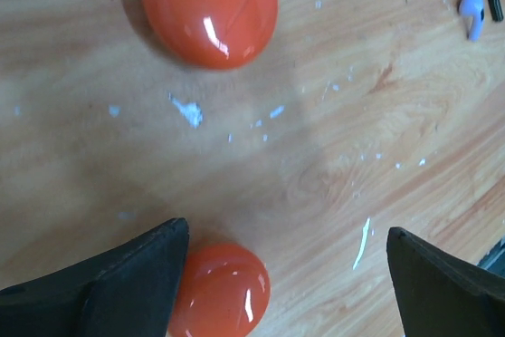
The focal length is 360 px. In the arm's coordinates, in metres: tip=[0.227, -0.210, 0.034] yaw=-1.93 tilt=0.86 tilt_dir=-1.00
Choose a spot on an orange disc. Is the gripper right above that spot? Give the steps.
Orange disc: pixel (213, 13)
Going straight down, the gripper lands at: (252, 213)
Error right in the image ≈ -0.028 m
Error up in the image ≈ 0.081 m
Image right, in the arm's axes = (cos(yaw), sin(yaw)) = (cos(-1.93), sin(-1.93)) = (-0.352, -0.936)
Image up, in the arm's axes = (-sin(yaw), cos(yaw)) = (0.936, -0.352)
Move = error right * image right + error up * image up = -0.028 * (-0.352, -0.936) + 0.081 * (0.936, -0.352) = (0.086, -0.002) m
Goal = tip + move = (0.227, -0.210) + (0.086, -0.002) = (0.313, -0.212) m
Distance to move = sqrt(0.086^2 + (-0.002)^2) = 0.086 m
Lined up (within 0.02 m)? 0.086 >= 0.02, so no
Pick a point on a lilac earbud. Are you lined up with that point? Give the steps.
Lilac earbud: pixel (472, 2)
Going straight down, the gripper lands at: (252, 213)
Error right in the image ≈ 0.148 m
Error up in the image ≈ 0.117 m
Image right, in the arm's axes = (cos(yaw), sin(yaw)) = (cos(-1.93), sin(-1.93)) = (-0.352, -0.936)
Image up, in the arm's axes = (-sin(yaw), cos(yaw)) = (0.936, -0.352)
Move = error right * image right + error up * image up = 0.148 * (-0.352, -0.936) + 0.117 * (0.936, -0.352) = (0.057, -0.180) m
Goal = tip + move = (0.227, -0.210) + (0.057, -0.180) = (0.284, -0.390) m
Distance to move = sqrt(0.057^2 + (-0.180)^2) = 0.189 m
Lined up (within 0.02 m)? 0.189 >= 0.02, so no
